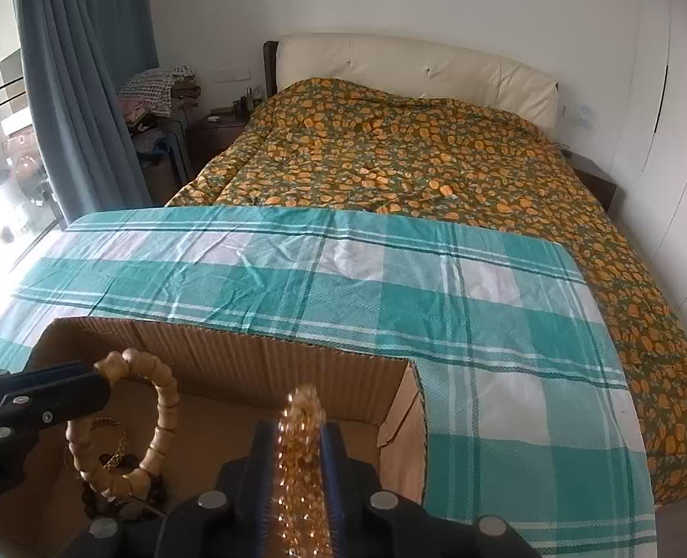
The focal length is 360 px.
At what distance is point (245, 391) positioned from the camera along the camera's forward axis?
0.258 m

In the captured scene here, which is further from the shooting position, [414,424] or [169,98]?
[169,98]

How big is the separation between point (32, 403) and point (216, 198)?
1147 millimetres

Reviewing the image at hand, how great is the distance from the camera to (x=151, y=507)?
7.40 inches

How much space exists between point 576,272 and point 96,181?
5.917 feet

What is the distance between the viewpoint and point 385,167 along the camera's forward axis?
1.362 m

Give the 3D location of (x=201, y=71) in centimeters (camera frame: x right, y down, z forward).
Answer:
(-86.8, -143.0, 195.1)

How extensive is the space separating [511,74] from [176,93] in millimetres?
1961

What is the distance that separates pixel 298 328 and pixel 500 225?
0.951 m

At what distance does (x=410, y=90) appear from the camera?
1.775 metres

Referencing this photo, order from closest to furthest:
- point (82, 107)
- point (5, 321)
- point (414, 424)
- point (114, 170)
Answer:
point (414, 424) → point (5, 321) → point (82, 107) → point (114, 170)

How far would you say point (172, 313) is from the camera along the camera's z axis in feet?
1.173

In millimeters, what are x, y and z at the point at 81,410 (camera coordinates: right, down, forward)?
(-110, 52, 113)

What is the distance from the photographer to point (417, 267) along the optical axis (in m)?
0.430

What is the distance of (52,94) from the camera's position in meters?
1.012

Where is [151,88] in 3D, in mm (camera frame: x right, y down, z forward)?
(-1075, -1205, 1693)

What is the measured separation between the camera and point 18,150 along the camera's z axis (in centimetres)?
151.2

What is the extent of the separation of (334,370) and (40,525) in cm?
28.8

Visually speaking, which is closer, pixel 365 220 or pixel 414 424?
pixel 414 424

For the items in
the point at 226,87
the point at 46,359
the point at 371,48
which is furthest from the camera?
the point at 226,87

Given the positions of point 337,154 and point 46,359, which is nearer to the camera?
point 46,359

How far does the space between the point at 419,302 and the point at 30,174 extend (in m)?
2.381

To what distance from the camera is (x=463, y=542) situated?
5.8cm
